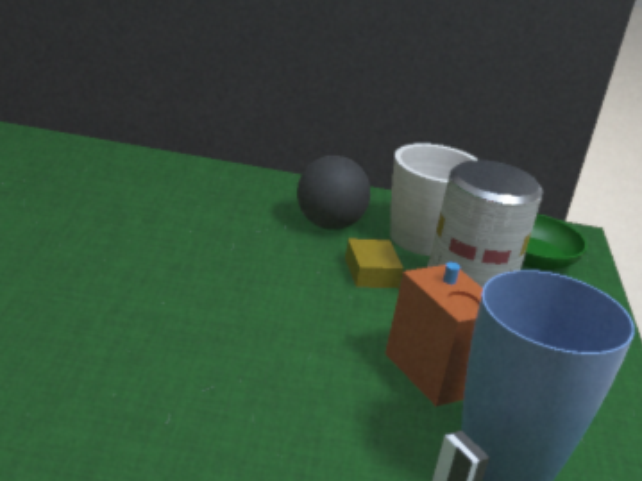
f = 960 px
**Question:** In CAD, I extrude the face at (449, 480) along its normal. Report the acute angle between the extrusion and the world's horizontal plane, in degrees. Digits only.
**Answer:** 0

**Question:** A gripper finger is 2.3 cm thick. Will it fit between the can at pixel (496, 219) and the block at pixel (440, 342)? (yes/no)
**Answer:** yes

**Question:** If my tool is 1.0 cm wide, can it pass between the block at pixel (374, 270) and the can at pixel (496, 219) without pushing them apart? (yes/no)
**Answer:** yes

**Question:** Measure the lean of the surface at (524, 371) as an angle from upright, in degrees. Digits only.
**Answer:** 3

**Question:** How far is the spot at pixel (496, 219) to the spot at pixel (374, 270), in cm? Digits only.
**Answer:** 11.4

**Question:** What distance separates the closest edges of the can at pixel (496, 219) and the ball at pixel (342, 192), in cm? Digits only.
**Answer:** 8.2

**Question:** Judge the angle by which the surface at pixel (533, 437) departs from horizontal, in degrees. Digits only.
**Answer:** 82

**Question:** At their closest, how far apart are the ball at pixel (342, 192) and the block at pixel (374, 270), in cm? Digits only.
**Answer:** 2.9

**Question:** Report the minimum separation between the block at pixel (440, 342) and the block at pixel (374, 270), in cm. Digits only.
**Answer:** 8.1

